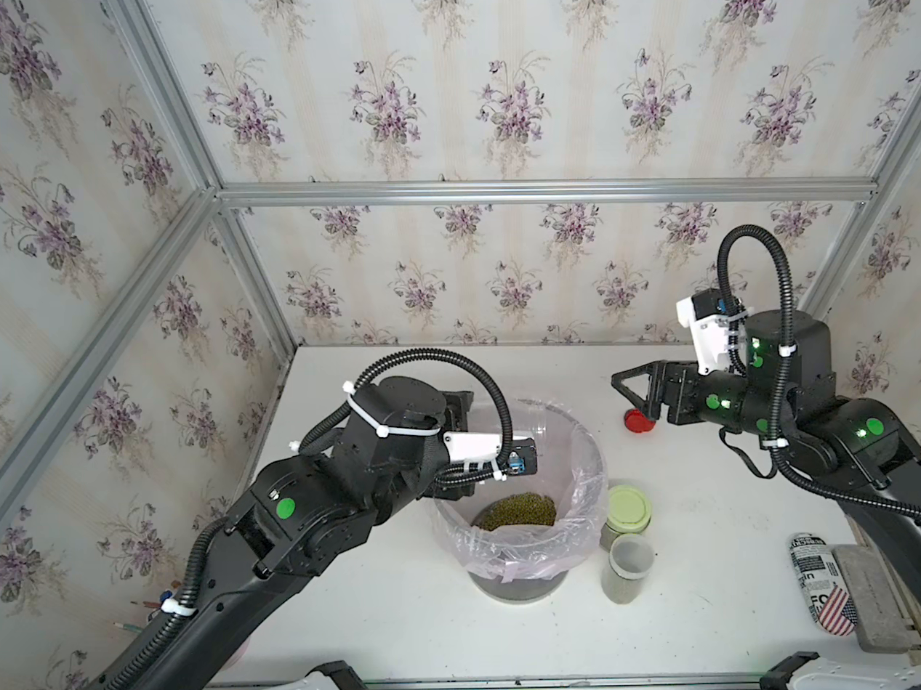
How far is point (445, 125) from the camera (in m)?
0.91
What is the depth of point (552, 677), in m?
0.80
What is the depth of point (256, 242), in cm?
105.7
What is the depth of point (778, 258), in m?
0.44
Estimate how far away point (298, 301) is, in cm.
117.1
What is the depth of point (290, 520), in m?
0.38
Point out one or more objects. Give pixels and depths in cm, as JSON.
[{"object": "printed can with flag", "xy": [820, 579], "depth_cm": 85.2}, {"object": "open clear jar with beans", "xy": [622, 579], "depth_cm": 78.6}]
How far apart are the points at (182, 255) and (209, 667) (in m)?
0.69
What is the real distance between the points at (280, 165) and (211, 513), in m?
0.64
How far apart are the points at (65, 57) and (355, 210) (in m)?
0.44
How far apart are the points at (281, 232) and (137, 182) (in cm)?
27.1
